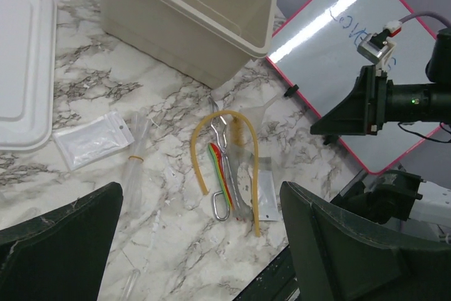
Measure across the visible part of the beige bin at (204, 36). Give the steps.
Physical size ~ 24.7 cm
Edge pixels: (129, 44), (269, 44)
Size in pixels = 269 - 129 = 140 px
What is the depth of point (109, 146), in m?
0.398
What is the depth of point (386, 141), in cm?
63.0
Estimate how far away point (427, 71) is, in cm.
37.3
